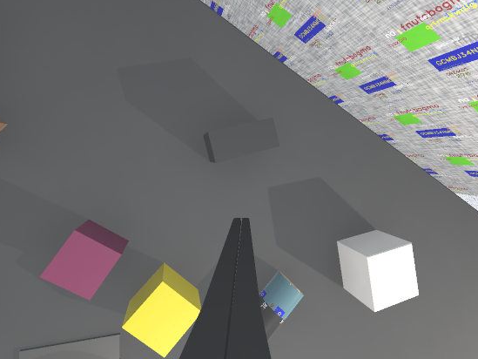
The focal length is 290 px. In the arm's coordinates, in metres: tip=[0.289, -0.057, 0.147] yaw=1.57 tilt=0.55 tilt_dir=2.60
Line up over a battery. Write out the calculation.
Battery: pixel (278, 302)
Going straight down, the gripper lands at: (204, 185)
Offset right in the picture ~ 0.065 m
Offset up in the picture ~ -0.107 m
Picture right, in the arm's axes = (cos(yaw), sin(yaw)) = (cos(1.57), sin(1.57)) = (0.001, 1.000)
Picture up, in the arm's axes = (-sin(yaw), cos(yaw)) = (-1.000, 0.001)
Move = offset right * picture right + offset up * picture up = 0.065 * (0.001, 1.000) + (-0.107) * (-1.000, 0.001) = (0.107, 0.065) m
Goal = tip + move = (0.289, -0.057) + (0.107, 0.065) = (0.396, 0.008) m
Length of the move = sqrt(0.107**2 + 0.065**2) = 0.125 m
Already lined up (within 0.02 m)? 0.125 >= 0.02, so no
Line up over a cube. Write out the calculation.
Cube: pixel (162, 310)
Going straight down, the gripper lands at: (204, 185)
Offset right in the picture ~ -0.036 m
Offset up in the picture ~ -0.092 m
Picture right, in the arm's axes = (cos(yaw), sin(yaw)) = (cos(1.57), sin(1.57)) = (0.001, 1.000)
Picture up, in the arm's axes = (-sin(yaw), cos(yaw)) = (-1.000, 0.001)
Move = offset right * picture right + offset up * picture up = -0.036 * (0.001, 1.000) + (-0.092) * (-1.000, 0.001) = (0.092, -0.036) m
Goal = tip + move = (0.289, -0.057) + (0.092, -0.036) = (0.381, -0.093) m
Length of the move = sqrt(0.092**2 + (-0.036)**2) = 0.099 m
Already lined up (within 0.02 m)? 0.099 >= 0.02, so no
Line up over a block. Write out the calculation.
Block: pixel (85, 259)
Going straight down, the gripper lands at: (204, 185)
Offset right in the picture ~ -0.091 m
Offset up in the picture ~ -0.048 m
Picture right, in the arm's axes = (cos(yaw), sin(yaw)) = (cos(1.57), sin(1.57)) = (0.001, 1.000)
Picture up, in the arm's axes = (-sin(yaw), cos(yaw)) = (-1.000, 0.001)
Move = offset right * picture right + offset up * picture up = -0.091 * (0.001, 1.000) + (-0.048) * (-1.000, 0.001) = (0.048, -0.091) m
Goal = tip + move = (0.289, -0.057) + (0.048, -0.091) = (0.337, -0.148) m
Length of the move = sqrt(0.048**2 + (-0.091)**2) = 0.103 m
Already lined up (within 0.02 m)? 0.103 >= 0.02, so no
